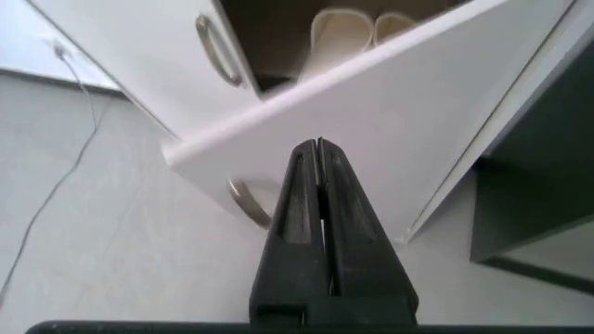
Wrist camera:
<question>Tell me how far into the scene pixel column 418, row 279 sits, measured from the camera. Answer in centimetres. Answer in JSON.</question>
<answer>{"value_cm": 87.5}</answer>
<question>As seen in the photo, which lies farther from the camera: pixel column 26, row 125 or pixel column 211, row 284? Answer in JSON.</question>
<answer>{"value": "pixel column 26, row 125"}</answer>
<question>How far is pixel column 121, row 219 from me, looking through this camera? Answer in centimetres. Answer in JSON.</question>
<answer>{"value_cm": 119.0}</answer>
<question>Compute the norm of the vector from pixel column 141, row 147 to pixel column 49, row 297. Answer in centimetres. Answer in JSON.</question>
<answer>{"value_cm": 64.5}</answer>
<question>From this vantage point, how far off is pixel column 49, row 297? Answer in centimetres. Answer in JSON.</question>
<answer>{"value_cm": 112.1}</answer>
